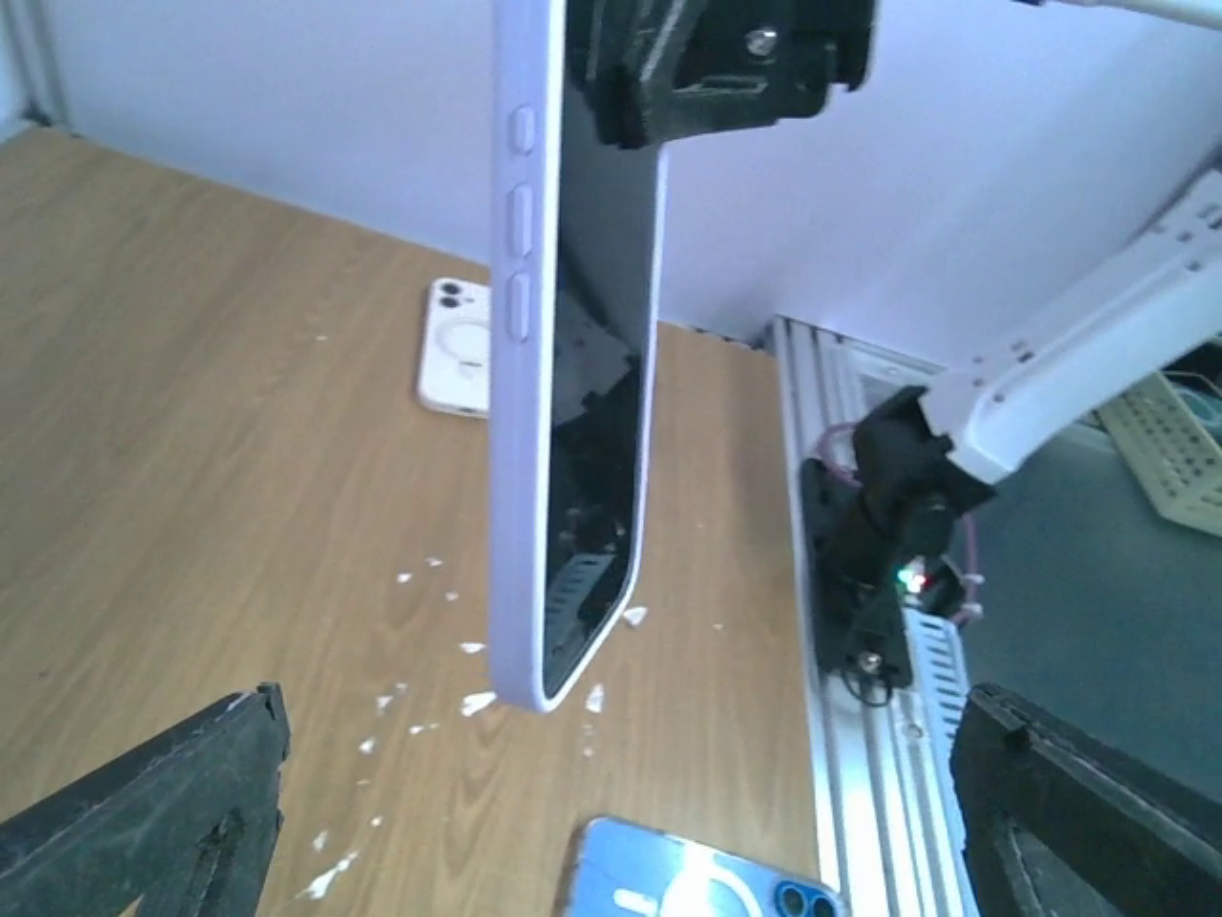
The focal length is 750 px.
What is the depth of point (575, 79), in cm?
13.3
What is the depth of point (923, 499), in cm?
46.5
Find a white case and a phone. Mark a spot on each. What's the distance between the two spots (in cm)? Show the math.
White case: pixel (455, 358), depth ~ 58.9 cm
Phone: pixel (579, 211), depth ~ 14.0 cm
Offset across the image ~ 12.1 cm
Depth offset = 58.9 - 14.0 = 44.9 cm
Straight-line distance = sqrt(offset across the image**2 + depth offset**2) = sqrt(12.1**2 + 44.9**2) = 46.5 cm
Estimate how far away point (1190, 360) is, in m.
0.898
